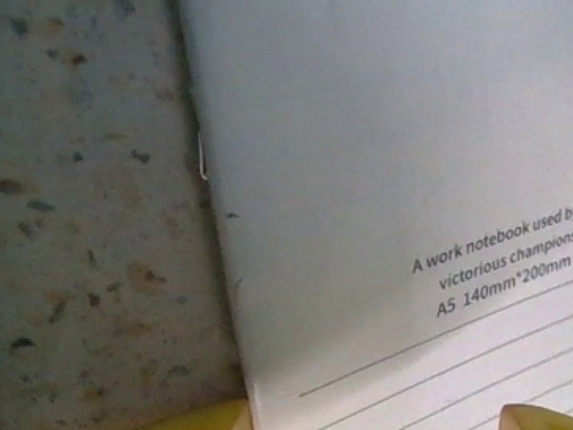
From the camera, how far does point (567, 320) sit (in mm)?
117

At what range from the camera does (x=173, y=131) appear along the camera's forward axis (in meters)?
0.08

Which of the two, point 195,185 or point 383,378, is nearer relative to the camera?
point 195,185

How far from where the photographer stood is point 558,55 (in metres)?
0.10

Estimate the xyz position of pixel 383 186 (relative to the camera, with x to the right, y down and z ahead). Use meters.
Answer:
(0.015, -0.004, 0.092)

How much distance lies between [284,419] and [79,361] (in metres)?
0.03

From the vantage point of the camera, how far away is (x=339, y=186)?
3.52 inches

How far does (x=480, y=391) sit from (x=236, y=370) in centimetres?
5.0

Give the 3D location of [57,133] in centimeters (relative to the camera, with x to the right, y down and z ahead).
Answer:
(-2.6, -0.9, 7.4)

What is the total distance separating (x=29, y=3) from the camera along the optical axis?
0.227 feet

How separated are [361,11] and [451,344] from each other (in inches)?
2.35

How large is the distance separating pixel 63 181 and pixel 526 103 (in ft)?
0.23

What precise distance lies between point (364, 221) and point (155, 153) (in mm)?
32

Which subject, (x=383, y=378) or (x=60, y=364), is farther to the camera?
(x=383, y=378)

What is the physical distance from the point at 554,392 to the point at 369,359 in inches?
1.93

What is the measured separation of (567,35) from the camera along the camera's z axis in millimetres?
95

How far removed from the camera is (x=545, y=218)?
0.11 metres

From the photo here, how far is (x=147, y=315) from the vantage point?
8.6 centimetres

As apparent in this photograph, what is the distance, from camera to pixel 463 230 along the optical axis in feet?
0.33

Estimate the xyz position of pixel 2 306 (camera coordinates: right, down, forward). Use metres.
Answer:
(-0.034, 0.011, 0.079)
